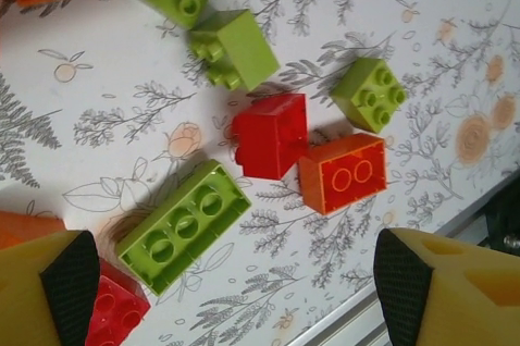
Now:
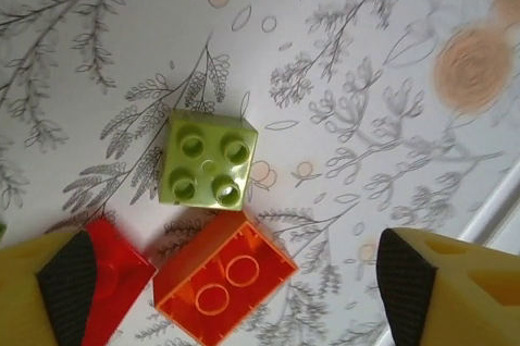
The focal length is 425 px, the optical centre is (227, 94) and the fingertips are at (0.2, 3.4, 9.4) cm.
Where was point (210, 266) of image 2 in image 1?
[350, 157]
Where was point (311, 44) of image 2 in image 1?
[425, 71]
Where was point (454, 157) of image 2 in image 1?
[445, 185]
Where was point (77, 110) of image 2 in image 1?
[322, 23]
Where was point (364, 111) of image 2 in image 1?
[426, 127]
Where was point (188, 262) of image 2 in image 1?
[340, 148]
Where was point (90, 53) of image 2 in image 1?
out of view
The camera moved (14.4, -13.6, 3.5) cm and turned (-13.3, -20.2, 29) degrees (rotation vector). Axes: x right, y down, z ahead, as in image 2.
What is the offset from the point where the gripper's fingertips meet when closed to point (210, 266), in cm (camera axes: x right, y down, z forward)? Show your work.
Match in image 1: (350, 157)
Lens distortion: small
Without the rotation = (350, 157) rotated by (13.3, 20.2, -29) degrees = (528, -61)
Disparity in y = -61 − 266 = -327 px
Pixels from centre = -61 − 94 = -155 px
Depth = (focal length × move down − pixels from centre × move ahead) ÷ disparity = (425 × (-13.6) − (-155) × 3.5) ÷ (-327) = (-5780 − (-542.5)) ÷ (-327) = -5237.5 ÷ (-327) = 16.0 cm
Right of the camera = (x − centre x) × depth ÷ focal length = (210 − 227) × 16.0 ÷ 425 = -0.6 cm
Down from the camera = (y − centre y) × depth ÷ focal length = (266 − 94) × 16.0 ÷ 425 = 6.5 cm
Offset = (right, down, depth) − fingertips = (-0.6, 6.5, 16.0) − (0.2, 3.4, 9.4) = (-0.8, 3.1, 6.6) cm
Is that point where the fingertips would close? no
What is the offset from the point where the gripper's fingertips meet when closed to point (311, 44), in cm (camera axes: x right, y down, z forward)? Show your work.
Match in image 1: (425, 71)
Lens distortion: small
Without the rotation = (425, 71) rotated by (13.3, 20.2, -29) degrees = (591, -226)
Disparity in x = 591 − 311 = 280 px
Pixels from centre = 591 − 227 = 364 px
Depth = (focal length × move right − pixels from centre × move ahead) ÷ disparity = (425 × 14.4 − 364 × 3.5) ÷ 280 = (6120 − 1274) ÷ 280 = 4846 ÷ 280 = 17.3 cm
Right of the camera = (x − centre x) × depth ÷ focal length = (311 − 227) × 17.3 ÷ 425 = 3.4 cm
Down from the camera = (y − centre y) × depth ÷ focal length = (44 − 94) × 17.3 ÷ 425 = -2.0 cm
Offset = (right, down, depth) − fingertips = (3.4, -2.0, 17.3) − (0.2, 3.4, 9.4) = (3.2, -5.4, 7.9) cm
Is that point where the fingertips would close? no
